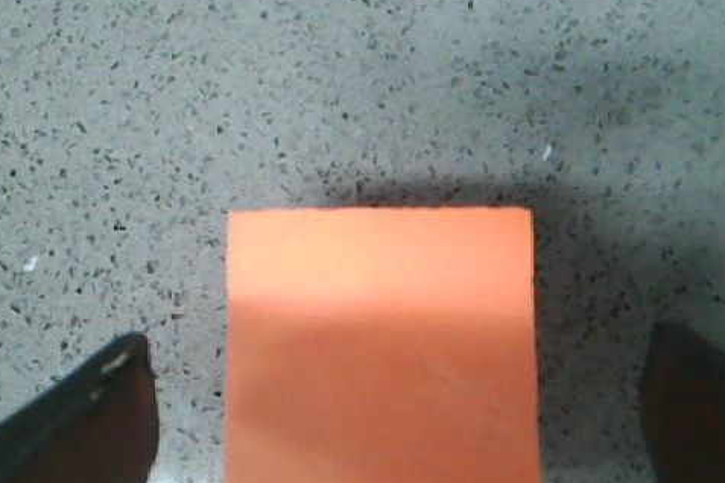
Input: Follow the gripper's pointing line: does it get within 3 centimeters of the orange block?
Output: yes
